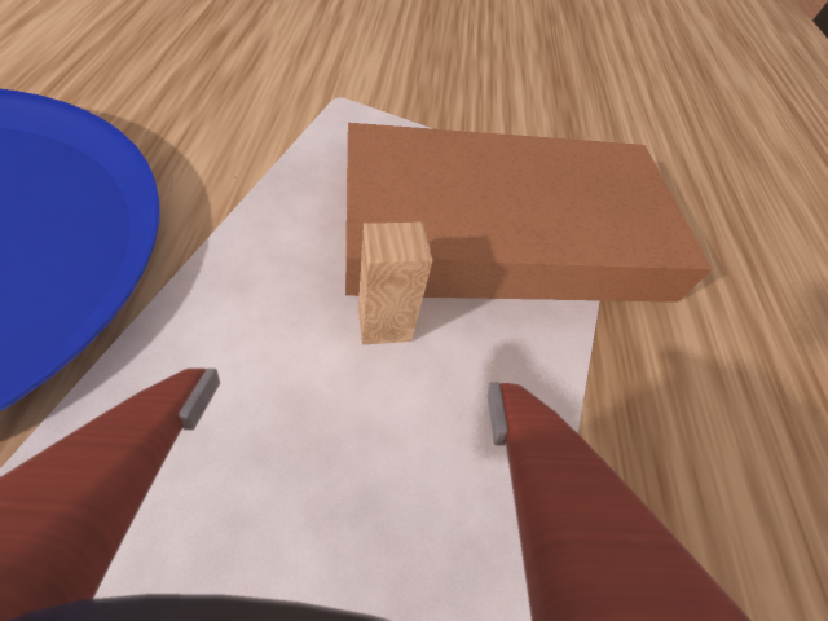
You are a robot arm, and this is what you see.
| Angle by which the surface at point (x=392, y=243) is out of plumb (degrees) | 90 |
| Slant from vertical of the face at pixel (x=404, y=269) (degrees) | 0 |
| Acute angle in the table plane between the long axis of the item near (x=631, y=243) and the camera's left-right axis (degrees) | 4 |
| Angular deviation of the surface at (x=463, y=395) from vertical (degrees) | 90 |
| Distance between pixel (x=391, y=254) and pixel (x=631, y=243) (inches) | 6 |
